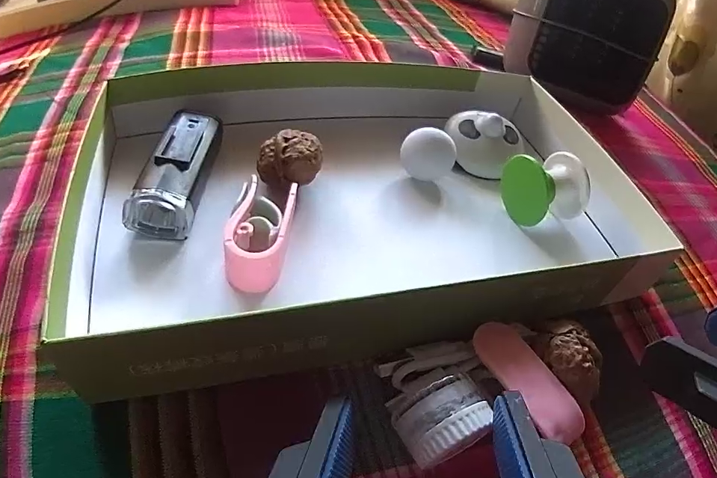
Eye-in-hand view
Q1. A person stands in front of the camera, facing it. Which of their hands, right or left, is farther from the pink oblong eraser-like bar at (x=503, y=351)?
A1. Right.

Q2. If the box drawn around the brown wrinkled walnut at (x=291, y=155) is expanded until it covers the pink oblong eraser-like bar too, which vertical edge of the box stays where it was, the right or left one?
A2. Left.

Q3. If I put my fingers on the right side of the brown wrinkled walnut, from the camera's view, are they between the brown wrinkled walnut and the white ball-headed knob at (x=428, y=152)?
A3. Yes.

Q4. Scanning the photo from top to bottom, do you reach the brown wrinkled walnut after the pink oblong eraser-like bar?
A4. No.

